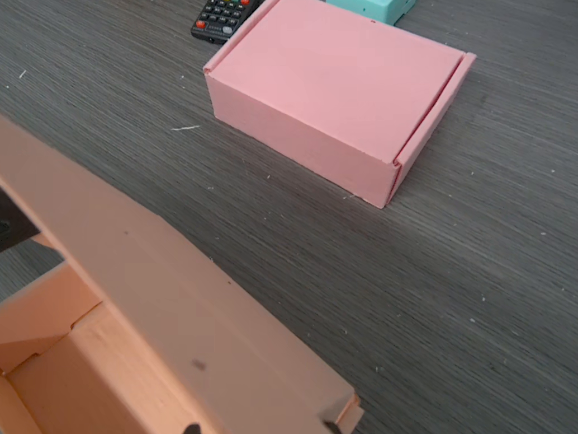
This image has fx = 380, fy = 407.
Query: Which way, up or down in the image, would the cardboard seen at (127, 387) have to slide to end up at the pink box seen at (325, 81)?
Result: Up.
Query: To get to the pink box seen at (325, 81), must the cardboard seen at (127, 387) move right or left in the picture?
Result: Right.
Query: Considering only width, is the pink box seen at (325, 81) too wide to pass between fingers opened to 30 centimetres? (Y/N)
Result: N.
